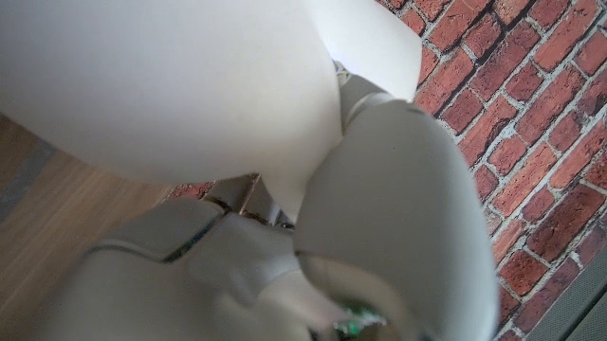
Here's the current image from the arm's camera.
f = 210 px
Estimate how far from the lens point (514, 205) is. [inches] Answer in a sentence.
Point (514, 205) sits 19.0 in from the camera.

quick q: point (58, 230) farther from cam than point (423, 99)?
No

Tell me how far it is between point (56, 198) and point (423, 99). [inches] Tell me briefly.
Straight-line distance, point (56, 198) to point (423, 99): 24.8 in.

